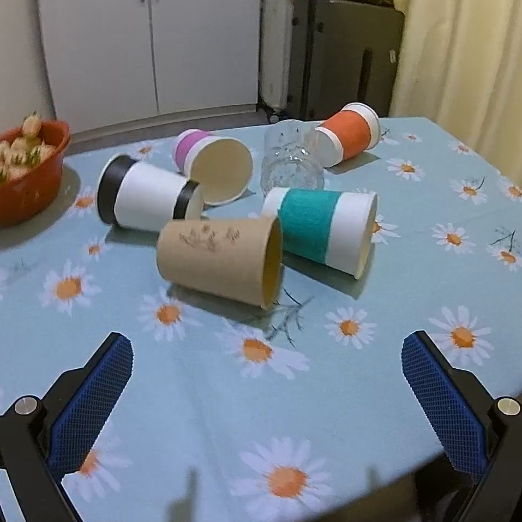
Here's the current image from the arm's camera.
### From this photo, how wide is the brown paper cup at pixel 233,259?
2.2 inches

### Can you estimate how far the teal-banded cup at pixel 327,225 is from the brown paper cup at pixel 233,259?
3.2 inches

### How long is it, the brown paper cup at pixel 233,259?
4.0 inches

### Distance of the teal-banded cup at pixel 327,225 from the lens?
10.4 inches

